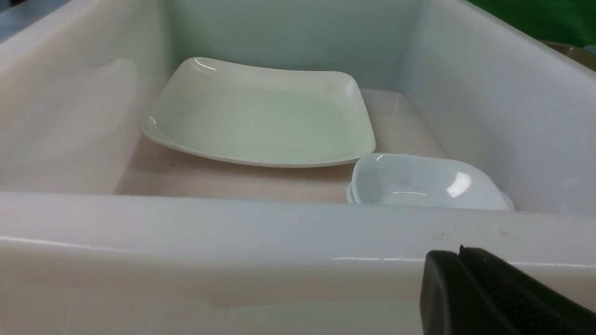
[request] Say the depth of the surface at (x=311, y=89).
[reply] It's roughly 57.9cm from the lens.
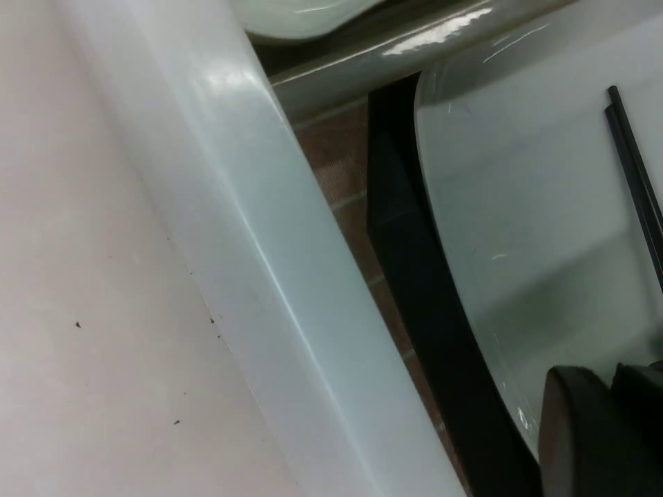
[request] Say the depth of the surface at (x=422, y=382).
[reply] It's roughly 29.3cm from the lens.
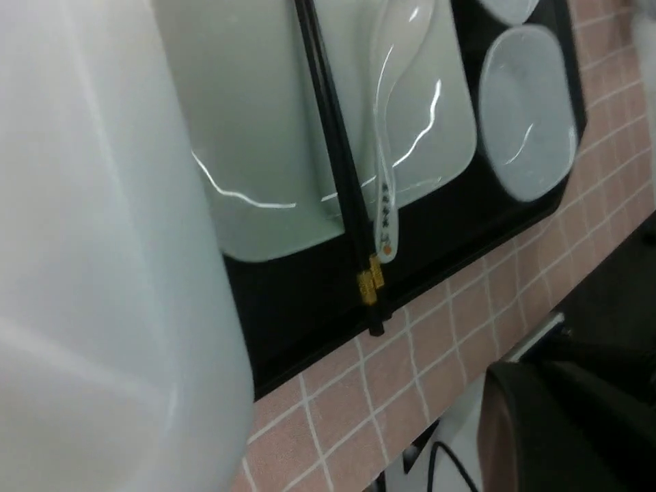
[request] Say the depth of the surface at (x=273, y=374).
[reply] It's roughly 31.9cm from the lens.
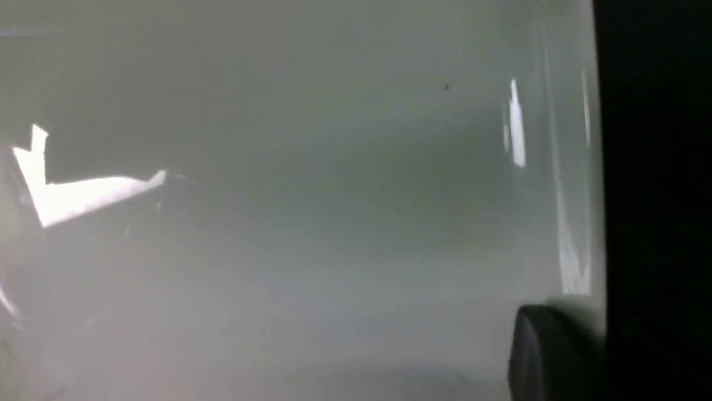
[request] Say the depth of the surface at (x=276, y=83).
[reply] It's roughly 13.5cm from the lens.
